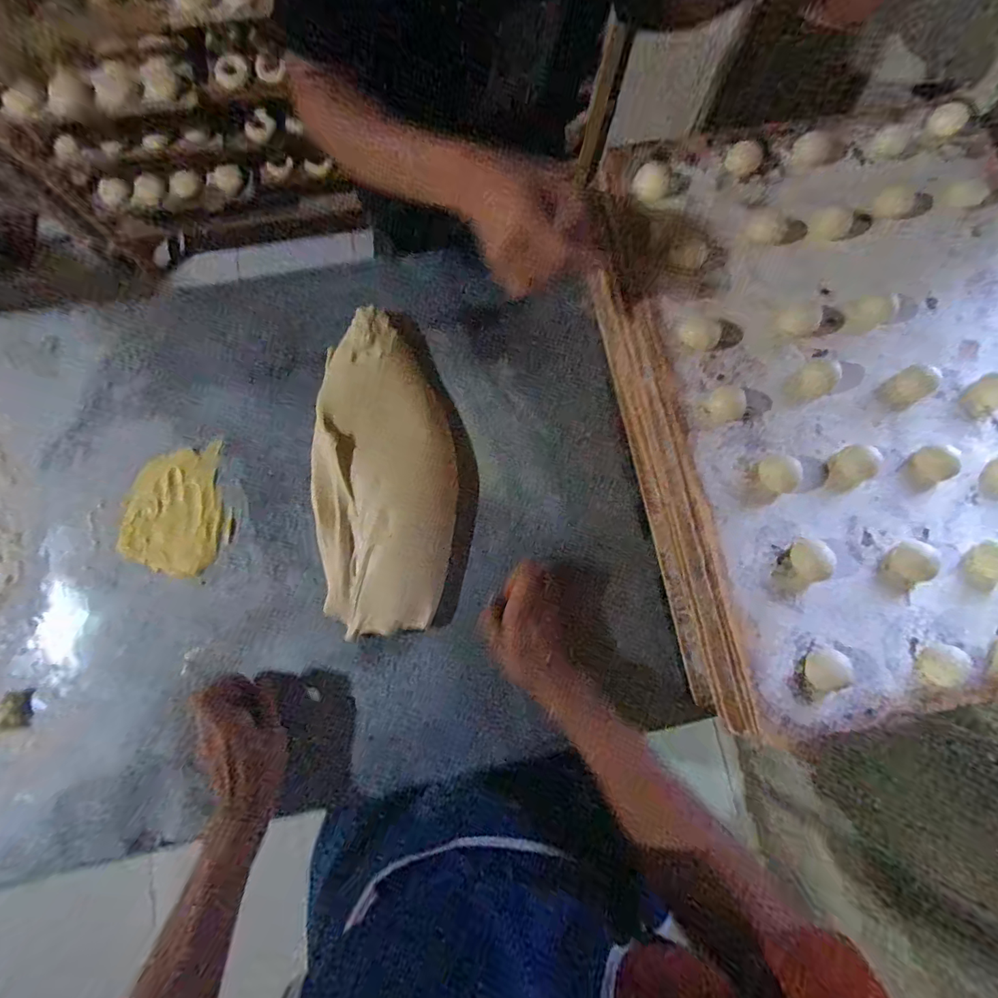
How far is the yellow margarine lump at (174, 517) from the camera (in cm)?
52.5
